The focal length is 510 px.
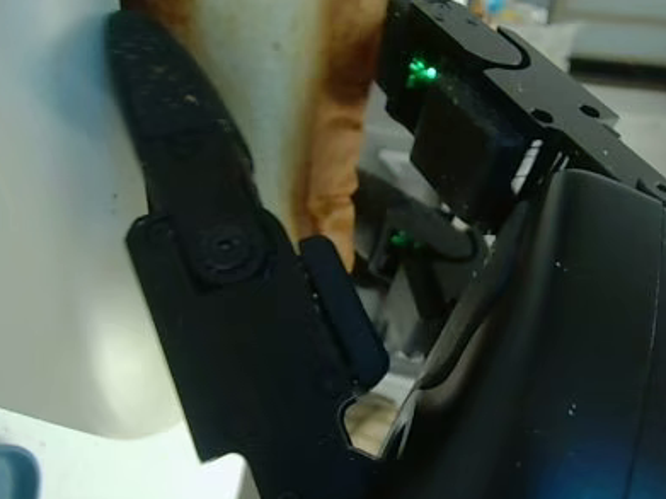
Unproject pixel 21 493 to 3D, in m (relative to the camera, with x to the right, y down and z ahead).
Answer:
(-0.168, 0.133, 0.289)

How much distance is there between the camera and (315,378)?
0.072 m

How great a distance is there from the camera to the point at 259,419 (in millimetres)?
71

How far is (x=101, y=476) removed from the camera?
354mm

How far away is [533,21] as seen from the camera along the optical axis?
5.961 feet

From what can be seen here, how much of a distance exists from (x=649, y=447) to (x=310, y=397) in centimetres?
4.2

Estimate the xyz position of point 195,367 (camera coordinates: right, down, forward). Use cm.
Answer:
(-1.9, 1.7, 7.4)

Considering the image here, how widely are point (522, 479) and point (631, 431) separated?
0.013m

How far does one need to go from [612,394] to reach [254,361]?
0.153 ft

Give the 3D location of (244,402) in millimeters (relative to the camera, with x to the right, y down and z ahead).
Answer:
(-12, 21, 72)

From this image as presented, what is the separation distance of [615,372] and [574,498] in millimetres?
15

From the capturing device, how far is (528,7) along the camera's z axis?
1.798m

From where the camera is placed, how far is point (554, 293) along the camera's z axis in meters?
0.058

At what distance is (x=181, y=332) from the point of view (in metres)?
0.075

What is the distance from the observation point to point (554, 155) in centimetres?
9.0

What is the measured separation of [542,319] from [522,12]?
2.028 metres

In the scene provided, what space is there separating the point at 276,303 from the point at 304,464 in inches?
0.89

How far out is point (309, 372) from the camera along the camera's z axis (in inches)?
2.83
